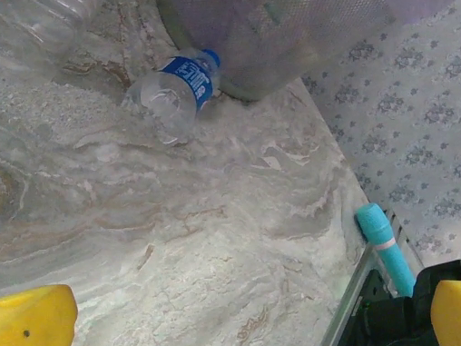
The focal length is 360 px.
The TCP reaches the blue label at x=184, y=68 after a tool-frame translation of 2.4 in to the left, 0.6 in up and 10.4 in forward.
